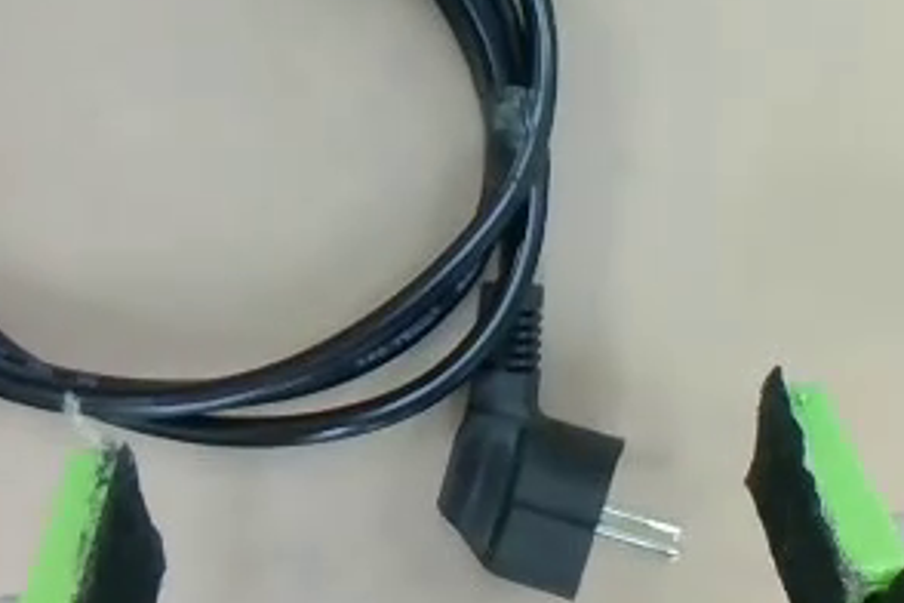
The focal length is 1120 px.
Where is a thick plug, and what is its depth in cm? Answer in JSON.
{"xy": [527, 478], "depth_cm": 22.6}
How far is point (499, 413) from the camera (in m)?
0.231
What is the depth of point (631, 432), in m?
0.254
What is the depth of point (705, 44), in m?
0.245
